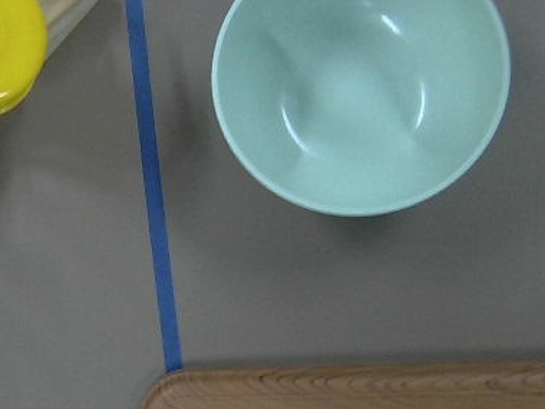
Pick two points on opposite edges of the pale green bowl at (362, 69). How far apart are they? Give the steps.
Real size: about 13.3 cm
Edges: (212, 73), (509, 73)
Size in pixels = 509 - 212 = 297 px
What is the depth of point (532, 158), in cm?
34.6
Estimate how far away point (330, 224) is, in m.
0.363
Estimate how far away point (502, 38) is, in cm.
29.8
